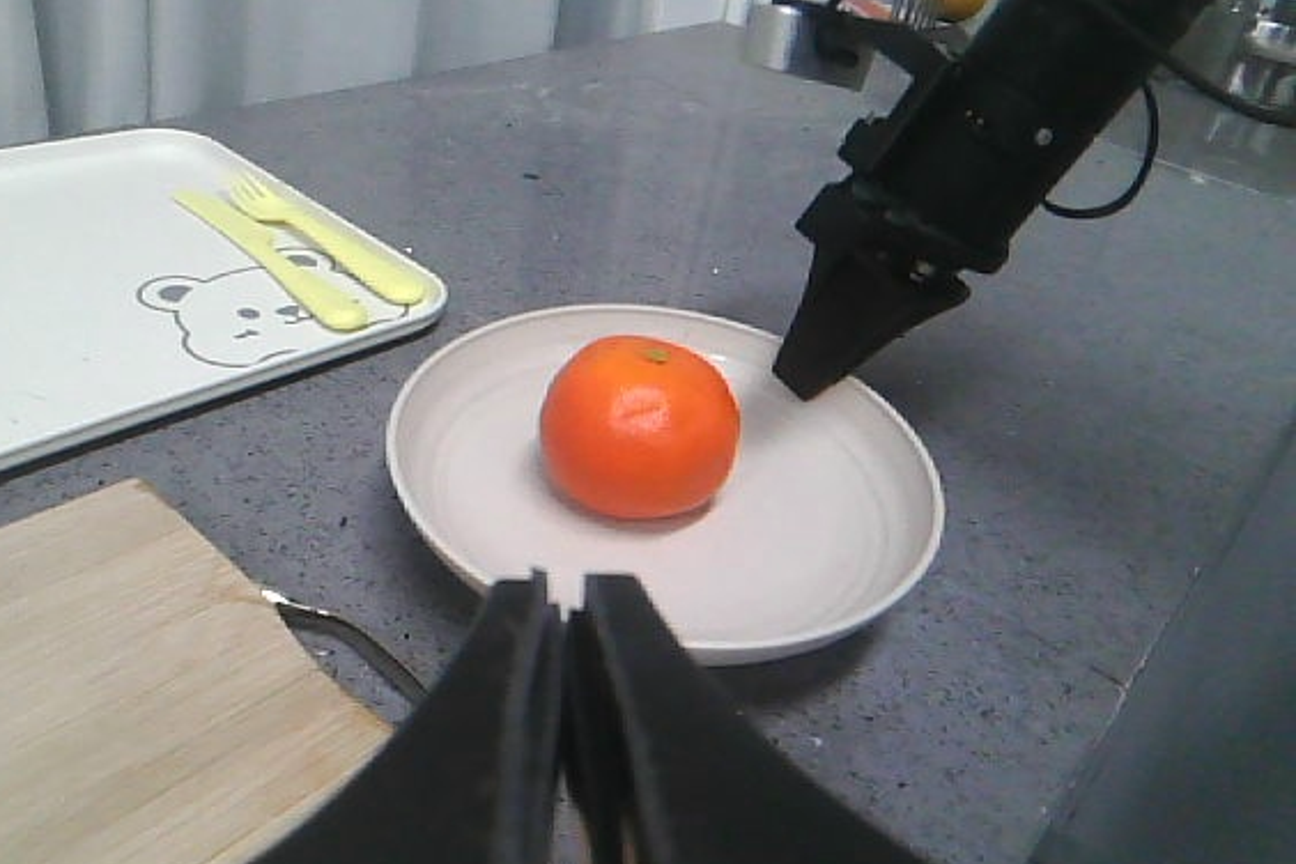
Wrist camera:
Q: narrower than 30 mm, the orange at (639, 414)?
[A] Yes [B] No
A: [B] No
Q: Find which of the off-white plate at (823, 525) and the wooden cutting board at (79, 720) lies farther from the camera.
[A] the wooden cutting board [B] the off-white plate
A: [B] the off-white plate
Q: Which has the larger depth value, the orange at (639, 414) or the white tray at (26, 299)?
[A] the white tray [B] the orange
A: [A] the white tray
